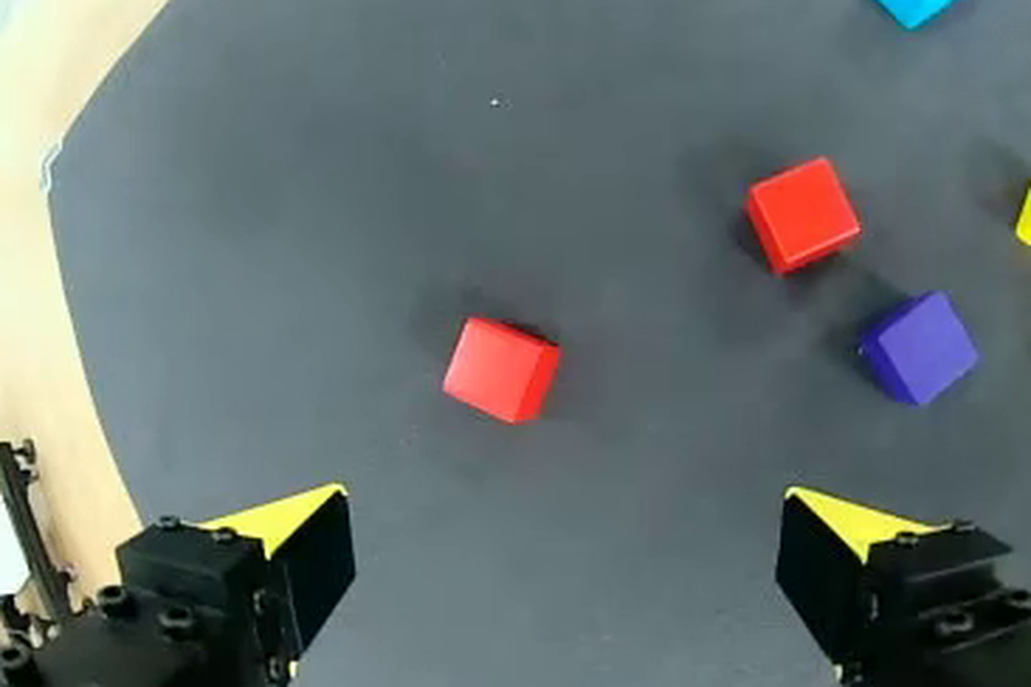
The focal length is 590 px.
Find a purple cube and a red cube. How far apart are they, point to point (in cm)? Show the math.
Purple cube: pixel (919, 350), depth ≈ 17.5 cm
Red cube: pixel (500, 373), depth ≈ 20.9 cm
Offset across the image ≈ 14.4 cm
Depth offset = 20.9 − 17.5 = 3.4 cm
Straight-line distance = √(offset across the image² + depth offset²) = √(14.4² + 3.4²) = 14.8 cm
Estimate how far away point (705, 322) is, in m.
0.224
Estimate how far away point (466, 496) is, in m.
0.236
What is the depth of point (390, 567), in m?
0.240
